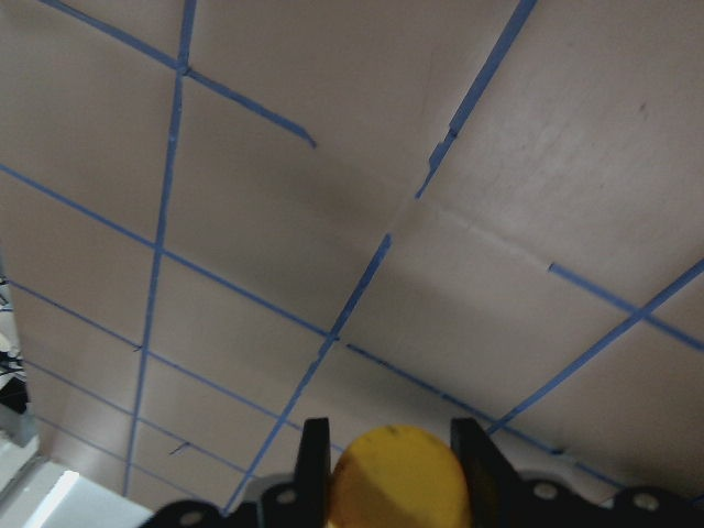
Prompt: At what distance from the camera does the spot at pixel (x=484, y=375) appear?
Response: 59.7 cm.

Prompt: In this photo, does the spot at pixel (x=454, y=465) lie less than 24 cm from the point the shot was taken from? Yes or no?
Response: Yes.

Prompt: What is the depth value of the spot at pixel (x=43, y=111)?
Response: 54.1 cm.

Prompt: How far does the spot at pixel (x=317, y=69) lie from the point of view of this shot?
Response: 42.2 cm.

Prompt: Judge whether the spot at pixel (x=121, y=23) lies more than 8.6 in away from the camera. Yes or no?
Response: Yes.

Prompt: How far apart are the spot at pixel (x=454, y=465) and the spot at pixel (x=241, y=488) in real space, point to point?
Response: 101.4 cm.

